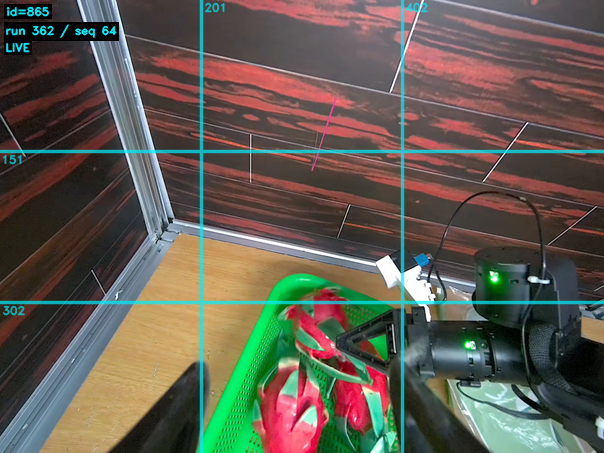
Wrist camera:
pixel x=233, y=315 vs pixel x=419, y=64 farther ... pixel x=233, y=315
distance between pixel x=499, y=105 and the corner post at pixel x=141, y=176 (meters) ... 0.67
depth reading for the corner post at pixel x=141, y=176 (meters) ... 0.54
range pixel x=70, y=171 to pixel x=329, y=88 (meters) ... 0.43
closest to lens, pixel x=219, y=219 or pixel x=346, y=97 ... pixel x=346, y=97
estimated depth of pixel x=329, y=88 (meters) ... 0.40
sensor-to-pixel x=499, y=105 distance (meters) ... 0.40
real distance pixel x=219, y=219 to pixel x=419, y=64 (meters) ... 0.50
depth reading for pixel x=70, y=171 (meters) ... 0.39
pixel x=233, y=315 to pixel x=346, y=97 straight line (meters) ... 0.43
